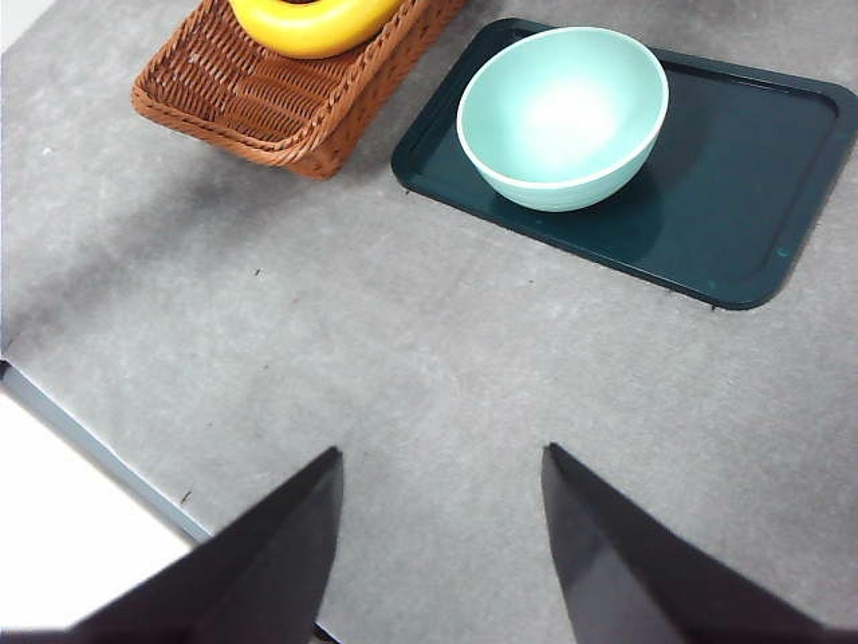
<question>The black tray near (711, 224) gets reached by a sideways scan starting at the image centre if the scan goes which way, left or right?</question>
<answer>right</answer>
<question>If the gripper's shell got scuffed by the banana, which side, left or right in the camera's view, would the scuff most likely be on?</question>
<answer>left</answer>
